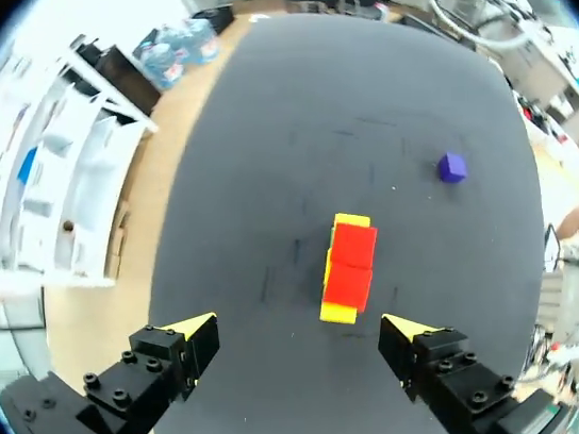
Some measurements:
How far off is the spot at pixel (303,123) from whoever took this picture? Answer in inches.
Answer:
Approx. 12.5 inches
Not the pixel distance, the real one: how far is the spot at pixel (178,116) from the spot at pixel (315,73)? Answer in inches.
Answer:
Approx. 53.9 inches
Range to the spot at pixel (178,116)? Answer in inches.
Answer:
Approx. 52.3 inches
What is the depth value of the spot at pixel (315,73)? Answer in inches.
Answer:
Approx. 13.4 inches
Which has the larger distance to the camera, the spot at pixel (350,270) or the spot at pixel (115,244)?
Answer:
The spot at pixel (115,244)
What is the depth value of the spot at pixel (336,109)? Answer in inches.
Answer:
Approx. 12.5 inches
So is the spot at pixel (362,122) further from the camera than 22 inches, would you say? Write 1 for yes and 0 for no.
Answer:
0
What's the straight distance from the spot at pixel (362,122) over to the spot at pixel (336,109)? Answer in inches.
Answer:
Approx. 1.8 inches
